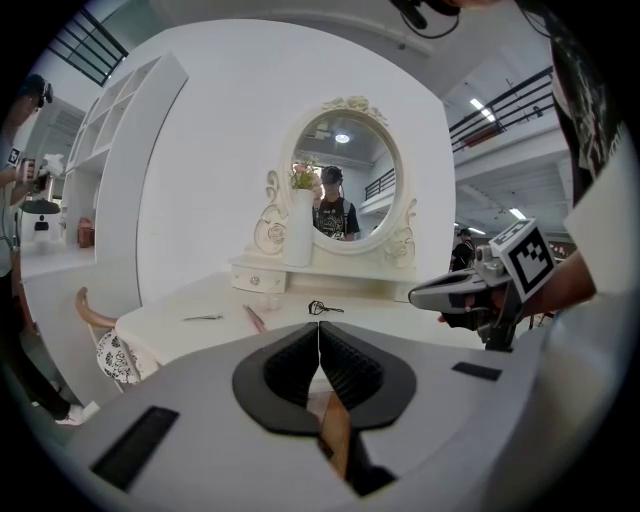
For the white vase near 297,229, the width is 8 cm.
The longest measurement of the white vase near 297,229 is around 23 cm.
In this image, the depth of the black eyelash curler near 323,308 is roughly 37 cm.
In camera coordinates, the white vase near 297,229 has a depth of 45 cm.
